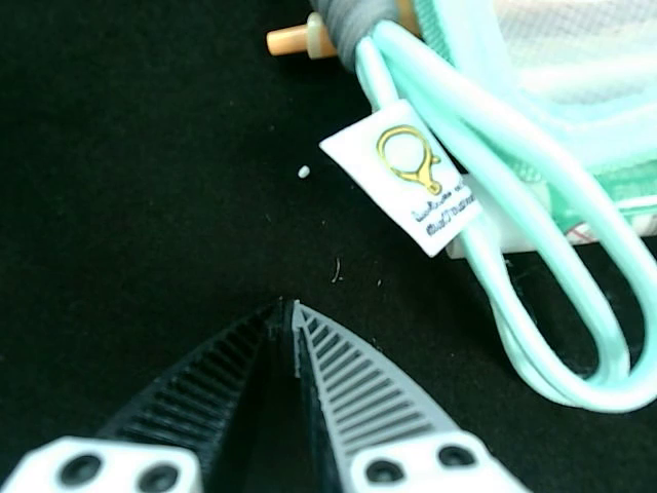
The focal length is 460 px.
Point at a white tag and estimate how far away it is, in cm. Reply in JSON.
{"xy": [411, 180], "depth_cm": 11.9}
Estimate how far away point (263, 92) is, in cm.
15.2
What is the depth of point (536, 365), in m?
0.127
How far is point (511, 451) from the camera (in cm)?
14.9
